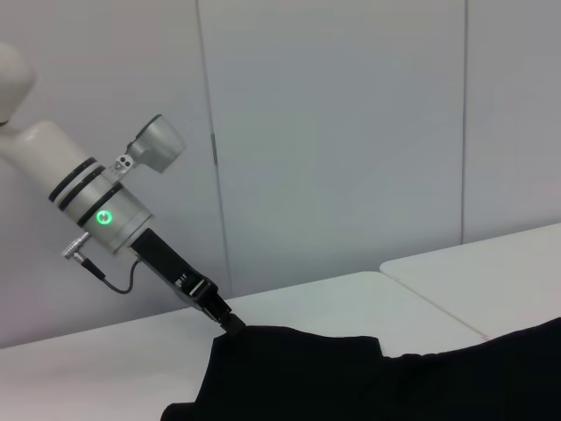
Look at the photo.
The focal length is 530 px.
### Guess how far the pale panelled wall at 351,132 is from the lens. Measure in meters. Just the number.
0.799

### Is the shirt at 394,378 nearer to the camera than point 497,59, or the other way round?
shirt at 394,378

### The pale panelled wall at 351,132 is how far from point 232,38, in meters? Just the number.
0.220

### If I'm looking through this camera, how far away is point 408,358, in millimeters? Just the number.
546

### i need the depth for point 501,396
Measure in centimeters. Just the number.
48.4

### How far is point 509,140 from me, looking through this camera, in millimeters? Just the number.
877

